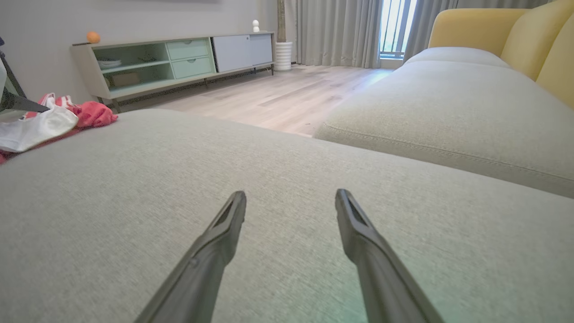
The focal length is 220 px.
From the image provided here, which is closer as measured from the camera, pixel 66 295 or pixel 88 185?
pixel 66 295

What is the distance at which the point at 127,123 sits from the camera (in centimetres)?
40.1

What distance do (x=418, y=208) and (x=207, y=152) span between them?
0.764 feet

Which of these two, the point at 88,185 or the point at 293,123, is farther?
the point at 293,123

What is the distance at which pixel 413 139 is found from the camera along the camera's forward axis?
1.293ft

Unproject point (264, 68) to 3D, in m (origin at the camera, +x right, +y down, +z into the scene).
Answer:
(-0.328, -1.616, 3.202)

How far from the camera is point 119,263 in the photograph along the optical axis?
0.467ft

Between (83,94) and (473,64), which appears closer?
(473,64)

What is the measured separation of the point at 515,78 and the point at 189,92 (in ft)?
7.93

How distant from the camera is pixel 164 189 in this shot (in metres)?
0.21

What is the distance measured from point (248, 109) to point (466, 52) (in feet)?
5.22

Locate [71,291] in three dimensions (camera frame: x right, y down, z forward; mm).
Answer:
(-132, 69, 128)

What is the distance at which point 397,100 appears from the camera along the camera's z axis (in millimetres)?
501

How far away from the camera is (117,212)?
18.3 centimetres

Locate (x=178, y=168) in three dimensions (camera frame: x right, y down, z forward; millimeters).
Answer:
(-118, -12, 239)

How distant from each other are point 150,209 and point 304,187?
13.3 cm

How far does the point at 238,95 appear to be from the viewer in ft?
6.88

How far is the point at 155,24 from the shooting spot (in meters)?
1.95

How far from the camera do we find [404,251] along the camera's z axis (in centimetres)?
14.1

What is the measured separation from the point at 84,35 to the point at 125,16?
372 mm

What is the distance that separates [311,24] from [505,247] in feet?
13.35

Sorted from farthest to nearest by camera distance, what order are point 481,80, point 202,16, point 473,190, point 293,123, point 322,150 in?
point 202,16 > point 293,123 > point 481,80 > point 322,150 > point 473,190

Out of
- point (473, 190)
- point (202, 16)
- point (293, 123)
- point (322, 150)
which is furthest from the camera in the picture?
point (202, 16)
